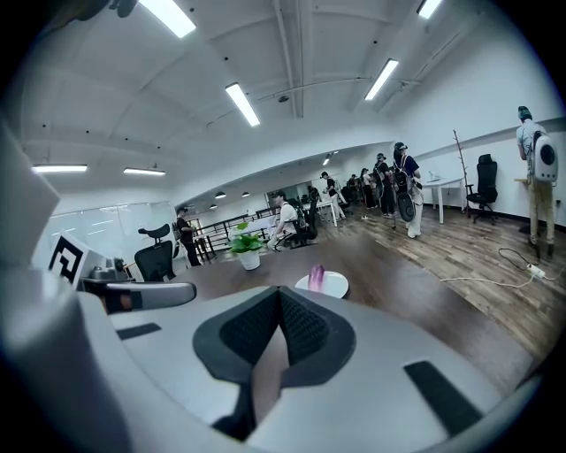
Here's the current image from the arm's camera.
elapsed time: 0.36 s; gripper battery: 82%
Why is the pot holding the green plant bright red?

It isn't red; the pot is white.

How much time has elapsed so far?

The elapsed time is 0.36 s.

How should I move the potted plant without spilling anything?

Hold it by the pot rather than the leaves and keep it upright.

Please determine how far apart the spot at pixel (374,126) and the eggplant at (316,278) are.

Roughly 16.4 ft.

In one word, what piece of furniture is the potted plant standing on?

Table

